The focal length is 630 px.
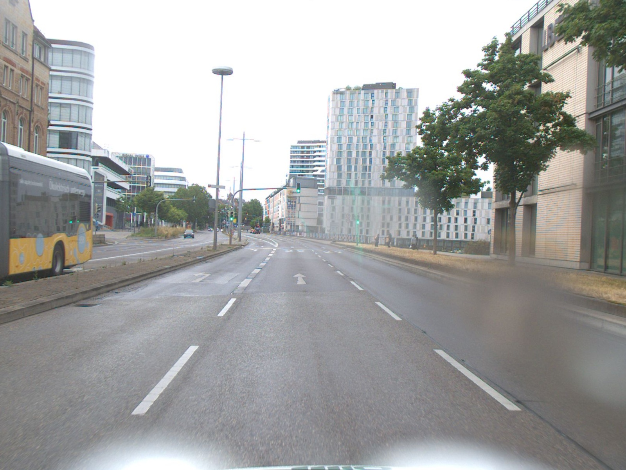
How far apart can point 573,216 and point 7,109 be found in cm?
3846

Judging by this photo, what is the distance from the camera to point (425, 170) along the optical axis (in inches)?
1816

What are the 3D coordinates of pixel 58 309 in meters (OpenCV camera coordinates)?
(-4.84, 1.35, 11.96)

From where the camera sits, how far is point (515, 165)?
89.9 feet

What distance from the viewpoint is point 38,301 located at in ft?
38.5

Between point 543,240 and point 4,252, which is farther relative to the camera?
point 543,240

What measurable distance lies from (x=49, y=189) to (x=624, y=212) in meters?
24.8

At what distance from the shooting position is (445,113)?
29.5 m

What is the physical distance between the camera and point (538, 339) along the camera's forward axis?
9583mm

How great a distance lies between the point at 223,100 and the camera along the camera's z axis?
44.6m

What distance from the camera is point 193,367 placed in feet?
23.9

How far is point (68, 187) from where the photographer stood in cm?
1906

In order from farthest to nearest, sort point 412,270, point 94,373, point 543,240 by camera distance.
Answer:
1. point 543,240
2. point 412,270
3. point 94,373

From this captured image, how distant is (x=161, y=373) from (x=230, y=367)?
816mm

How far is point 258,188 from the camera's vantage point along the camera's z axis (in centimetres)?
6142

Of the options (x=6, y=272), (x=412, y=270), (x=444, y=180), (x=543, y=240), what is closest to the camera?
(x=6, y=272)

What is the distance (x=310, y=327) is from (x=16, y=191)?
915 centimetres

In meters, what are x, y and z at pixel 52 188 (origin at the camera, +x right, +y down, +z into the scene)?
(-7.38, -1.26, 17.87)

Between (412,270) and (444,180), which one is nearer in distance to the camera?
(412,270)

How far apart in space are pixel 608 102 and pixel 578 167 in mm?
3692

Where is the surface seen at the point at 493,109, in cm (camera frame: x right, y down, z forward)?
(716, -472, 2509)

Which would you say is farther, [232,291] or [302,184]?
[302,184]

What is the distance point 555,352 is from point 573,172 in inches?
1093
